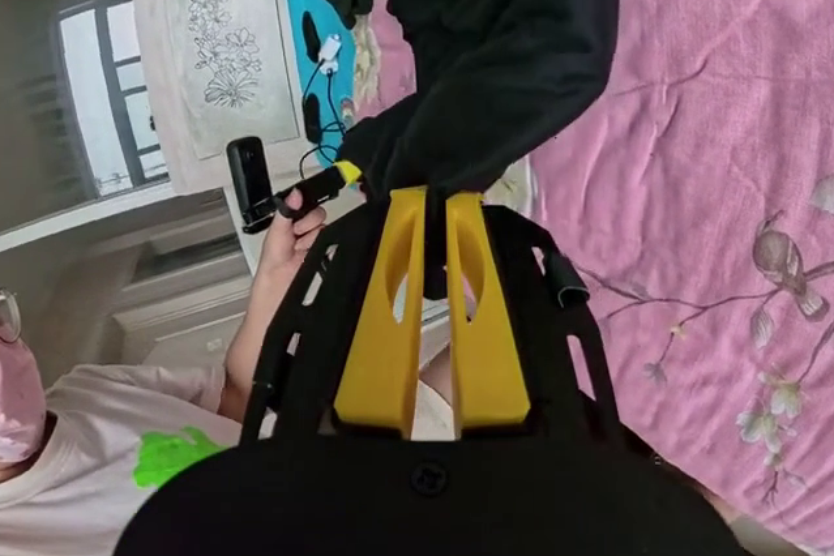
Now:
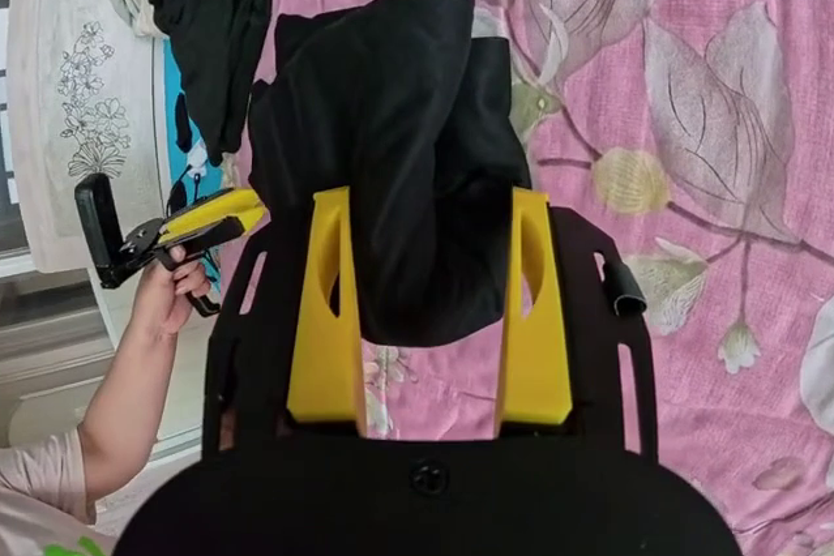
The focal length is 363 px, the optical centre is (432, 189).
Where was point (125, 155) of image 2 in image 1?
[258, 78]
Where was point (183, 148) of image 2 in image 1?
[312, 56]
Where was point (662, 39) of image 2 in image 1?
out of view
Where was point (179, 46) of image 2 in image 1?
out of view
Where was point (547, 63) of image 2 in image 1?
out of view
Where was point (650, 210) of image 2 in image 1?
out of view
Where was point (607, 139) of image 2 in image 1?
out of view
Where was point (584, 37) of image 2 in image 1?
out of view
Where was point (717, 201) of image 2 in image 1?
out of view
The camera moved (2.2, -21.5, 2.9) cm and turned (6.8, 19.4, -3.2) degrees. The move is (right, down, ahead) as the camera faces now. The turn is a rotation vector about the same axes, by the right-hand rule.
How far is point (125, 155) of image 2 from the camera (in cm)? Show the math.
In image 1: (258, 78)
Lens distortion: too large to triangulate
Estimated depth: about 97.0 cm
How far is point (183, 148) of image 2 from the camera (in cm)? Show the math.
In image 1: (312, 56)
Lens distortion: too large to triangulate
Estimated depth: about 93.3 cm
